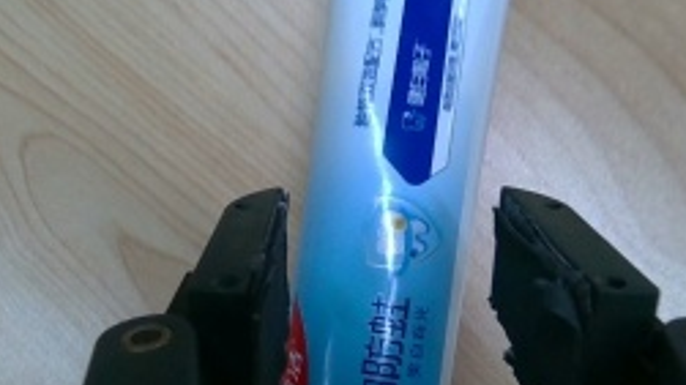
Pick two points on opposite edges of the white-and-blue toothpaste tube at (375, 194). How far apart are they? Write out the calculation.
True size ≈ 3.6 cm
Endpoints: (309, 186), (472, 207)
Apparent size = √((472 − 309)² + (207 − 186)²) = 164 px
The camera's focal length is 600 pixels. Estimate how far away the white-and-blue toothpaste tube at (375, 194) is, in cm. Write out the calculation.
Distance from the camera = focal length × true size / apparent size = 600 × 3.6 / 164 = 13.2 cm
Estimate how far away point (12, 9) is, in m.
0.179
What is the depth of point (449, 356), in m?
0.127
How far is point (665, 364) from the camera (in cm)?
6.7
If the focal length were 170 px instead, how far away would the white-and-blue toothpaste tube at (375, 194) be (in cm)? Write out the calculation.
Distance from the camera = focal length × true size / apparent size = 170 × 3.6 / 164 = 3.7 cm
